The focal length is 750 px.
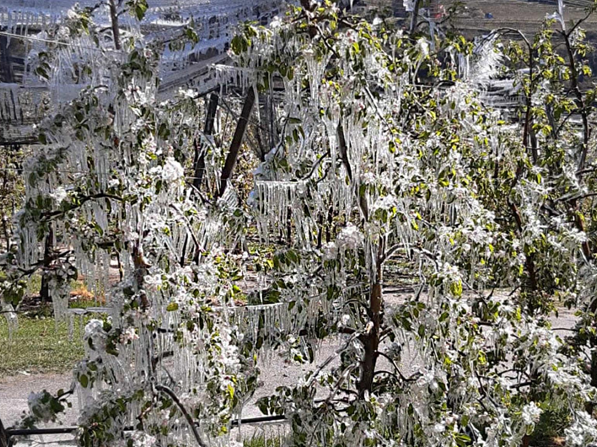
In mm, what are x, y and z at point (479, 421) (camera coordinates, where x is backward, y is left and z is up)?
(-2588, -630, -690)

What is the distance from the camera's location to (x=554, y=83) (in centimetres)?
470

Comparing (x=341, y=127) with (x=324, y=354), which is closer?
(x=341, y=127)

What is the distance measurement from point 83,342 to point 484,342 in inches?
55.1

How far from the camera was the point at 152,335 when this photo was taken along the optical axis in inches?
86.4

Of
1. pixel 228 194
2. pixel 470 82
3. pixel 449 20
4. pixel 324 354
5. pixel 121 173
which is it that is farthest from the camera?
pixel 324 354

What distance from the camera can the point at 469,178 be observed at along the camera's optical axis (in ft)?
8.96

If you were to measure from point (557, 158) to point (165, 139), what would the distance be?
8.45 feet

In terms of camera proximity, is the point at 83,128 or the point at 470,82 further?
the point at 470,82

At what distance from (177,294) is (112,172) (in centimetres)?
42

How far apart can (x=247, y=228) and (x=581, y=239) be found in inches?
69.6

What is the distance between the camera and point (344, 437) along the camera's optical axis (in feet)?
8.21

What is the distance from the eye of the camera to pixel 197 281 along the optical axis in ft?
7.67

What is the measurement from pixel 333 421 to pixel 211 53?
6.29 feet

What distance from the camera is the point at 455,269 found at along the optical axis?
2370 mm

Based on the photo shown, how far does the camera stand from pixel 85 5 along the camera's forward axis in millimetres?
3080

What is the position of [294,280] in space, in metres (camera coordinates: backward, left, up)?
(-2.47, 0.01, -0.19)

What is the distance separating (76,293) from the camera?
8.78 metres

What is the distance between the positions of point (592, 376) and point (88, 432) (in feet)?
10.4

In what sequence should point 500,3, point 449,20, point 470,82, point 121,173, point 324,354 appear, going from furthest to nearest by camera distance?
point 500,3, point 324,354, point 449,20, point 470,82, point 121,173

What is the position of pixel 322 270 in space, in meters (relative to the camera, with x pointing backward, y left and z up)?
(-2.52, -0.08, -0.16)

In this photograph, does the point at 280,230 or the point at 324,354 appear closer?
the point at 280,230

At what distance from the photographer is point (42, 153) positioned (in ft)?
7.33
